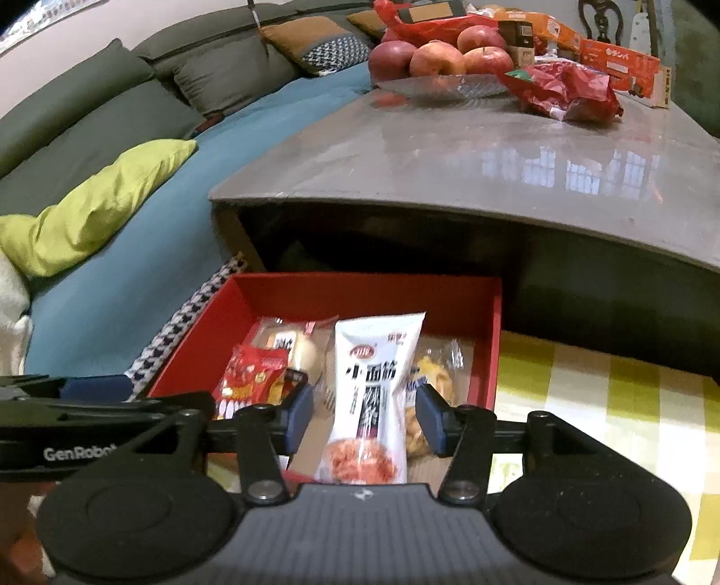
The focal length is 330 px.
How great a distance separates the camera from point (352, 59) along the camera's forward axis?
3.365ft

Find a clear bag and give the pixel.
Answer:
(434, 373)

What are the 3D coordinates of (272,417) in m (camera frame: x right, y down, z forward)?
(-0.029, 0.034, 0.102)

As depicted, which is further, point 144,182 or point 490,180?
point 144,182

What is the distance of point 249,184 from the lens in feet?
1.049

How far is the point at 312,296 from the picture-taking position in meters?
0.339

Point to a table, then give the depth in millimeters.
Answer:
(517, 170), 224 millimeters

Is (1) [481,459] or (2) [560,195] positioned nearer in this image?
(1) [481,459]

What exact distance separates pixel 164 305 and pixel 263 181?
16.9cm

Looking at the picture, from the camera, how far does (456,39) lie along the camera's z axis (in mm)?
413

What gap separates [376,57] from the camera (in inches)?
15.48

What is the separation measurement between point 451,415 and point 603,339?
22.8 cm

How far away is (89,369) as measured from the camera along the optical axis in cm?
24.4

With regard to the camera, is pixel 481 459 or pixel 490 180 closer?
pixel 481 459

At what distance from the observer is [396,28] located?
17.93 inches

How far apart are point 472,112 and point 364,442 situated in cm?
39.1

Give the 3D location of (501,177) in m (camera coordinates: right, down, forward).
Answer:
(0.103, -0.101, 0.221)

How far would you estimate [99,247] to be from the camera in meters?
0.319

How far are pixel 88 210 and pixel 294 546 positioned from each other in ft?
1.408

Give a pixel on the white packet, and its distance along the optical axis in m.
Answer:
(374,382), 0.235 m
